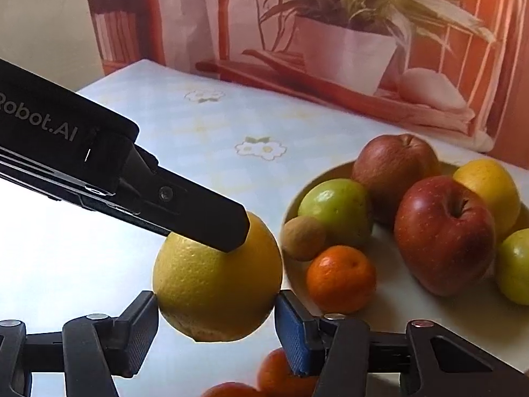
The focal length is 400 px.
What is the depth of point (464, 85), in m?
0.396
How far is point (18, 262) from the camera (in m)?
0.281
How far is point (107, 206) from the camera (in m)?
0.121
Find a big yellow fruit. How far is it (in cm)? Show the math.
Location: (212, 295)
Opposite edges: (157, 299), (281, 265)
Size in the image = sqrt((281 - 157)^2 + (299 - 265)^2) = 129 px
Real size: about 4.4 cm
Distance from the camera = focal length * real size / size in the image = 400 * 4.4 / 129 = 13.6 cm
